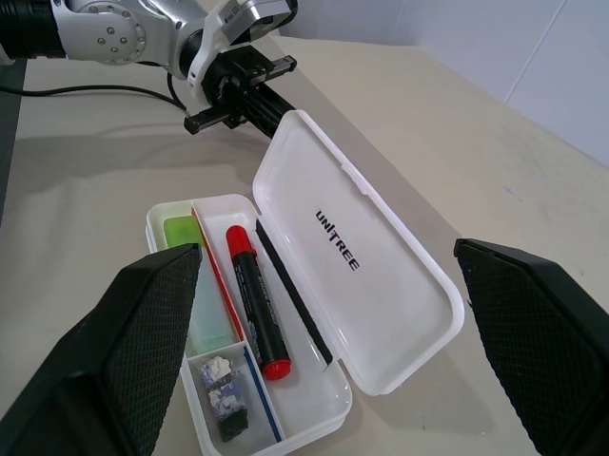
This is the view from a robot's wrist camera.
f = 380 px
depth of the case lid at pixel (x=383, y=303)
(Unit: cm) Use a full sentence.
The range from the camera to the case lid at pixel (x=383, y=303) is 22.1 cm.
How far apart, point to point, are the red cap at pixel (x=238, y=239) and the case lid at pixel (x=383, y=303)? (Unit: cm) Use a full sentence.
The distance of the red cap at pixel (x=238, y=239) from the case lid at pixel (x=383, y=303) is about 12.3 cm.
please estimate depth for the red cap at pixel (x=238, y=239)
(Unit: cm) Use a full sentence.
The image puts the red cap at pixel (x=238, y=239) at a depth of 28.9 cm.
